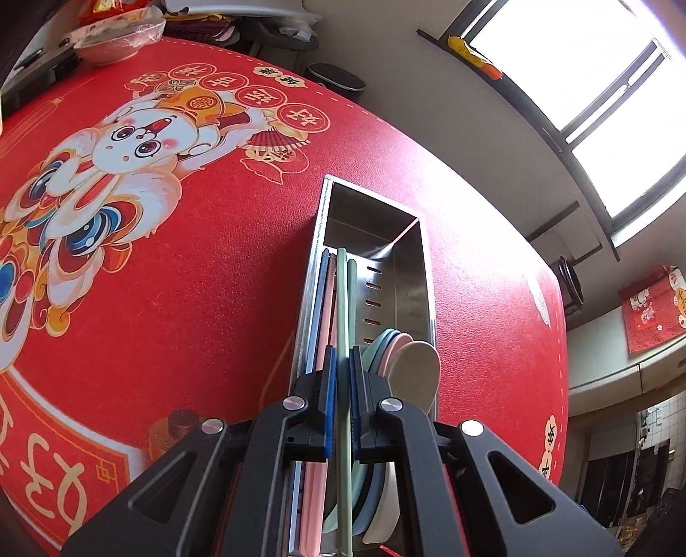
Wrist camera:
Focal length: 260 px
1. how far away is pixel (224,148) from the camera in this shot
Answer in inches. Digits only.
8.5
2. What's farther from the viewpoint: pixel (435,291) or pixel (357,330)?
pixel (435,291)
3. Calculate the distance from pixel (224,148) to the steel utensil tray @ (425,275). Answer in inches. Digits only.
8.6
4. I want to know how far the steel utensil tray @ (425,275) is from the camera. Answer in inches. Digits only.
7.5
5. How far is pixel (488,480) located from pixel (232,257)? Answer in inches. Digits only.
7.3
